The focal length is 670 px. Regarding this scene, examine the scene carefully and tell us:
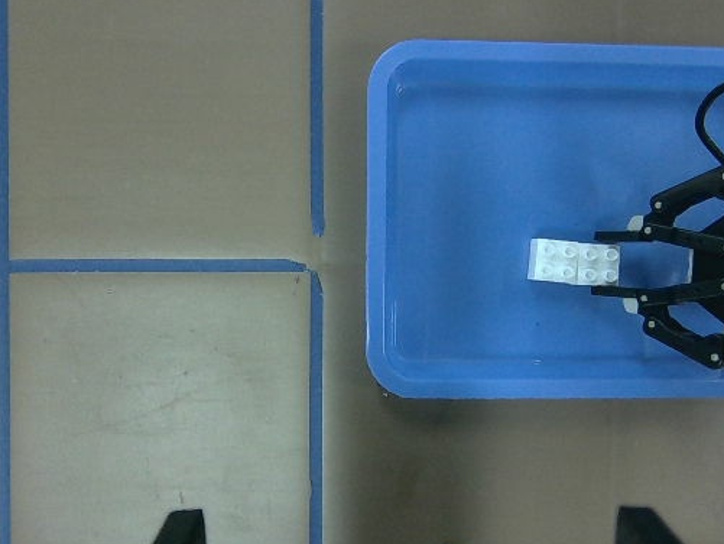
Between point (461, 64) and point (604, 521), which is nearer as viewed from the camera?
point (461, 64)

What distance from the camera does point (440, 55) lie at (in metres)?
0.498

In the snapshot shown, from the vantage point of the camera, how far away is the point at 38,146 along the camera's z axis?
51.5 centimetres

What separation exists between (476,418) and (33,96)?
426mm

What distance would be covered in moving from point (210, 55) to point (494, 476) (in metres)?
0.400

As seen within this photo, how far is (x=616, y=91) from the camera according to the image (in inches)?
20.98

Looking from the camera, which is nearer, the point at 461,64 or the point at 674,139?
the point at 461,64

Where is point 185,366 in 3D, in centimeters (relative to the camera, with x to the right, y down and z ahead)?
(-13.7, 7.4, 52.2)

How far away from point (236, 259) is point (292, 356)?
0.088m

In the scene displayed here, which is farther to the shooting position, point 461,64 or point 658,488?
point 658,488

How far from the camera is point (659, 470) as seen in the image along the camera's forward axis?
0.540 meters

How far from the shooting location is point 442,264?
0.529 meters

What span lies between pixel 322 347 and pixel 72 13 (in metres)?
0.322

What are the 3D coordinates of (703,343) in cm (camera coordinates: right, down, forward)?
(22.6, 4.7, 44.3)

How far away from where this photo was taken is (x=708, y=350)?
1.445ft

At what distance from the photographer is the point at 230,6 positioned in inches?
20.53

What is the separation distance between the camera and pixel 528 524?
0.535 metres

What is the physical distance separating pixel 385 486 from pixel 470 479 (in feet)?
0.224

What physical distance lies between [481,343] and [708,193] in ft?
0.637

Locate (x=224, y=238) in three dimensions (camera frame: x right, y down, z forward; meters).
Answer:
(-0.107, -0.026, 0.523)

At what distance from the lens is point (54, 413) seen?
517mm
